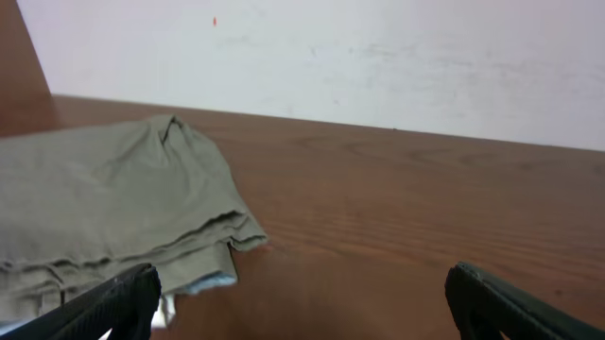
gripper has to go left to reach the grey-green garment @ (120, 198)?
yes

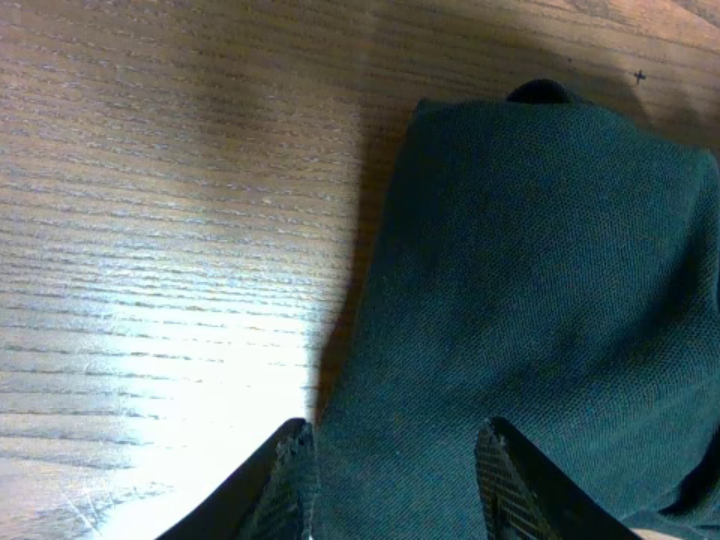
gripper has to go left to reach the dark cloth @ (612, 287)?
no

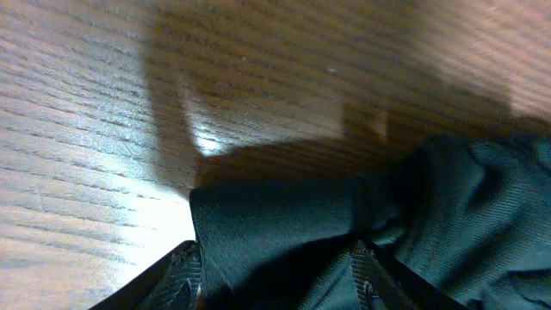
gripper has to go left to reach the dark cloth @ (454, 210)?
no

